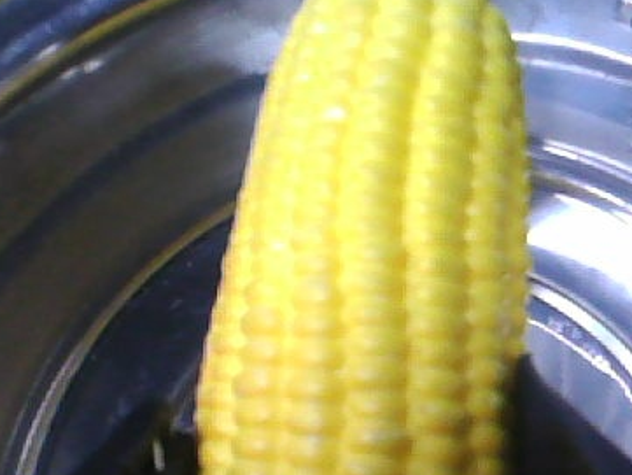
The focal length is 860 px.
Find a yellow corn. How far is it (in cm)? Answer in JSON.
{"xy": [372, 298], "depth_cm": 10.0}
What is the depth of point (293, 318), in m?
0.101
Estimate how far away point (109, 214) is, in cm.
19.2
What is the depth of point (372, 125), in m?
0.108
